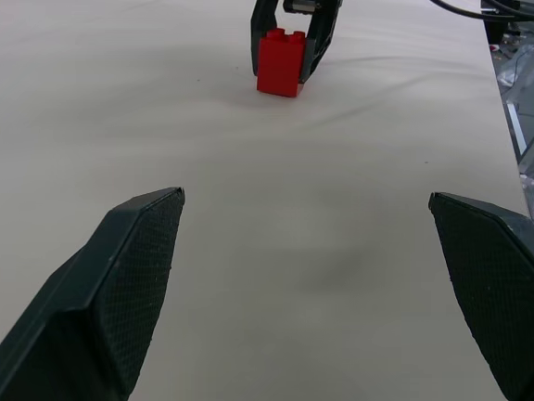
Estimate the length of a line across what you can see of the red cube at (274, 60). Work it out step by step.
True size ≈ 3.0 cm
Edge pixels: (258, 58), (302, 65)
Size in the image = √((302 - 258)² + (65 - 58)²) = 45 px
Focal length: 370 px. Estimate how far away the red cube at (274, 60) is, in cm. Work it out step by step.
Depth = focal length · true size / size in the image = 370 · 3.0 / 45 = 24.7 cm
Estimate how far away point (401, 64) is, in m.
0.328
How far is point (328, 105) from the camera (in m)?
0.246
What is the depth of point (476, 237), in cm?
7.9
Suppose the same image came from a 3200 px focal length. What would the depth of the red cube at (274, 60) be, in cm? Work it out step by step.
Depth = focal length · true size / size in the image = 3200 · 3.0 / 45 = 213.3 cm
